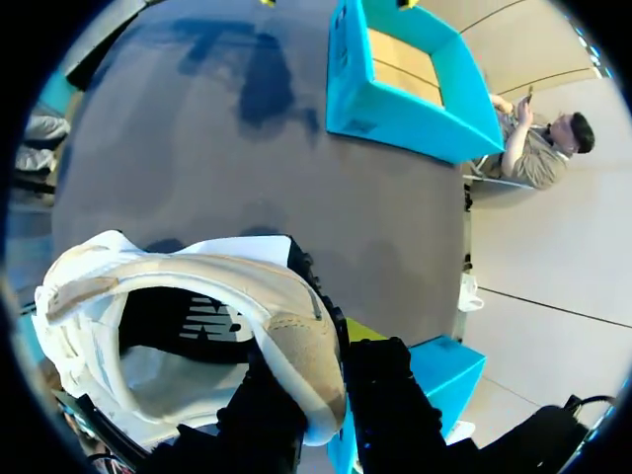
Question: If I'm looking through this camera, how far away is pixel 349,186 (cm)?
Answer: 31.6 cm

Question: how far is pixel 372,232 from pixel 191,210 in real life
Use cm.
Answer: 28.3 cm

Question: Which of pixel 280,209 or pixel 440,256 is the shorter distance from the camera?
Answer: Pixel 280,209

